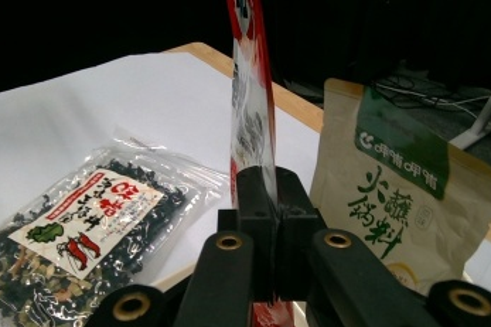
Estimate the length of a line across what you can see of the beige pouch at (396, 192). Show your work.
Physical size ≈ 12.2 cm
Edge pixels: (320, 144), (479, 245)
Size in the image = √((479 - 320)² + (245 - 144)²) = 188 px
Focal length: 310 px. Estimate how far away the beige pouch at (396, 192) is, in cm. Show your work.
Depth = focal length · physical size / size in the image = 310 · 12.2 / 188 = 20.1 cm
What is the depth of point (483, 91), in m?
1.75
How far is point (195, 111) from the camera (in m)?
0.50
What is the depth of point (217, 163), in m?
0.41
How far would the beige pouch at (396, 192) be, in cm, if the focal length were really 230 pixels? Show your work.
Depth = focal length · physical size / size in the image = 230 · 12.2 / 188 = 14.9 cm
